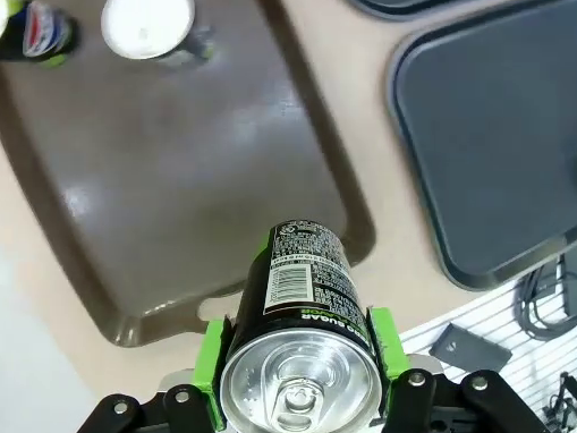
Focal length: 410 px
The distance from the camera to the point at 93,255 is 37.7 centimetres.
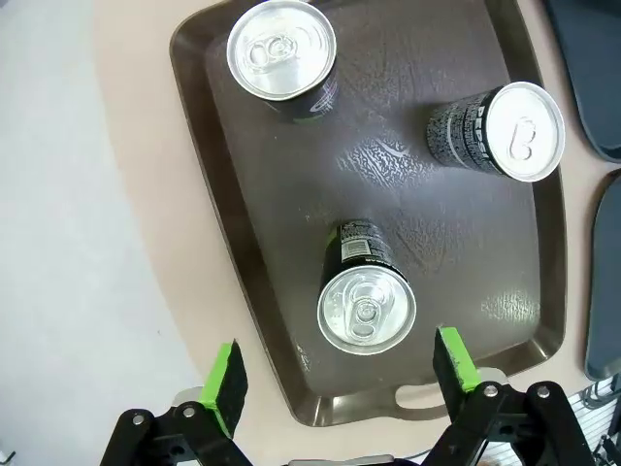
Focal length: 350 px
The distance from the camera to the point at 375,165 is 27.1 centimetres.
